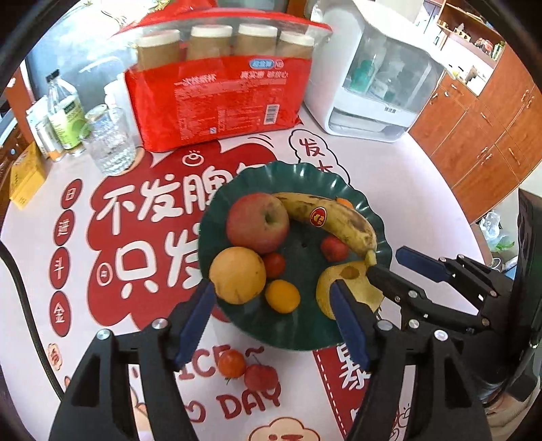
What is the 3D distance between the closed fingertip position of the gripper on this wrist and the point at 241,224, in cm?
8.3

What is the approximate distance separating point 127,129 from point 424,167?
2.141 feet

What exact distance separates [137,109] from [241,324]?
0.992ft

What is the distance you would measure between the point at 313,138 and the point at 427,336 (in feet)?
1.226

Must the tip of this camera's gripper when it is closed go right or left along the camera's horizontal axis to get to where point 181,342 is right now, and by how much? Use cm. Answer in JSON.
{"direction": "left", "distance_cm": 3.5}

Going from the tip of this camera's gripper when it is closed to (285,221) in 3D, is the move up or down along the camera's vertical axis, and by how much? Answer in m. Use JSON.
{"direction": "up", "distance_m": 0.043}

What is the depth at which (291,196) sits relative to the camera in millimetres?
240

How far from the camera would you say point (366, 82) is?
0.953ft

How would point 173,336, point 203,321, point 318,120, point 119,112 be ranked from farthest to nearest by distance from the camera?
point 318,120, point 119,112, point 203,321, point 173,336

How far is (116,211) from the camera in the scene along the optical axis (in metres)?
0.236

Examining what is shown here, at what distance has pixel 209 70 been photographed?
0.654 ft

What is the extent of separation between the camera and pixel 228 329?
7.85 inches

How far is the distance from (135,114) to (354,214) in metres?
0.321

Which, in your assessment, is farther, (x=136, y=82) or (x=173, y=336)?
(x=136, y=82)

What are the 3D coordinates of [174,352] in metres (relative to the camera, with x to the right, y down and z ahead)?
(-0.036, 0.047, 0.063)

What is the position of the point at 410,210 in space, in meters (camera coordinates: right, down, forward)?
(0.266, -0.037, 0.329)

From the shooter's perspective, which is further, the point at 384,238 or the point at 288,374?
the point at 384,238

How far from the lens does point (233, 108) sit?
0.893 feet

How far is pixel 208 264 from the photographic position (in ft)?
0.667

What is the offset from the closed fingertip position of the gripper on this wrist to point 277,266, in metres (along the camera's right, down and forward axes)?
(0.008, 0.003, 0.081)

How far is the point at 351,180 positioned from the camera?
33.0 centimetres

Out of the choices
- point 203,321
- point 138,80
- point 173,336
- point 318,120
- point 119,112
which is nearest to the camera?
point 173,336

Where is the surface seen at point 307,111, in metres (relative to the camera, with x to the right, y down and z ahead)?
(0.085, -0.266, 0.411)

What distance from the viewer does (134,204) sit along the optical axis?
9.69 inches

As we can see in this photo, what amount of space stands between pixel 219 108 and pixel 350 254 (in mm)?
268

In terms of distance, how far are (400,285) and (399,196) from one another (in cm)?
28.3

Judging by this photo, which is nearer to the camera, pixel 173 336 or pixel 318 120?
pixel 173 336
